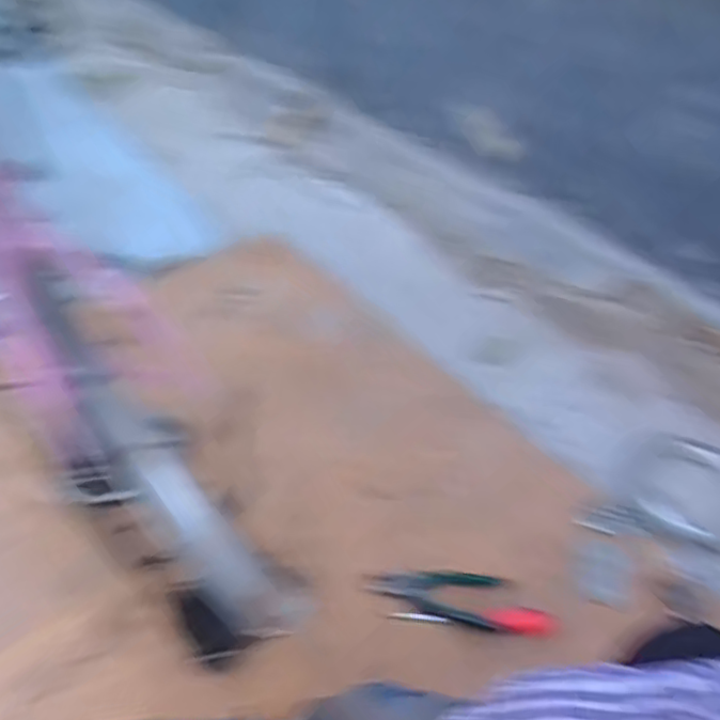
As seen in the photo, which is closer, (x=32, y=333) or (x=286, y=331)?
(x=32, y=333)

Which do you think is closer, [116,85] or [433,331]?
[433,331]

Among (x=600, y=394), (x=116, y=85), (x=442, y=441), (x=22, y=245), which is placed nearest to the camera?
(x=22, y=245)

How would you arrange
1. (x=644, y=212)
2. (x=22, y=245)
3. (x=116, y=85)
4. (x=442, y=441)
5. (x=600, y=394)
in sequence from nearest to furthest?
(x=22, y=245) → (x=442, y=441) → (x=600, y=394) → (x=644, y=212) → (x=116, y=85)

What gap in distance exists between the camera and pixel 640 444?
1.199m

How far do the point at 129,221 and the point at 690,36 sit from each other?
148.6 centimetres

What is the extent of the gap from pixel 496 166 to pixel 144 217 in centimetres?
99.5

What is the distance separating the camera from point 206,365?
3.794 feet

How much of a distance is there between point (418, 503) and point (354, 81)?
1.191 meters

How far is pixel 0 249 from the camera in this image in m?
0.782

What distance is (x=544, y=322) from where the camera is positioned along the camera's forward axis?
4.554 feet

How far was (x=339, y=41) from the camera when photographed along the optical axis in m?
1.766

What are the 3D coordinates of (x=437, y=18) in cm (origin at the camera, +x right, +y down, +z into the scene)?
(16.8, -74.0, 152.4)

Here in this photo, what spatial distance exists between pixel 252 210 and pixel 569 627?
1.295 meters

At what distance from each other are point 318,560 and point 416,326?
0.504 meters

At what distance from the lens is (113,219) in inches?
79.58

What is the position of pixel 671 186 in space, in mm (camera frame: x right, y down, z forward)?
(591, -329, 1334)

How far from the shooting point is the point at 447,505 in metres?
1.094

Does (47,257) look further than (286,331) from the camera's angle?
No

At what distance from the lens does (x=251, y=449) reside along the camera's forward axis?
1.103 meters

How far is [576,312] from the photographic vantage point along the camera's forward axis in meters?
1.423

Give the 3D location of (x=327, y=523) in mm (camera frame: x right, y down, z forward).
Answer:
(-50, 252, 1079)

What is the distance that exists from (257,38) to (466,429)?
135.5 centimetres
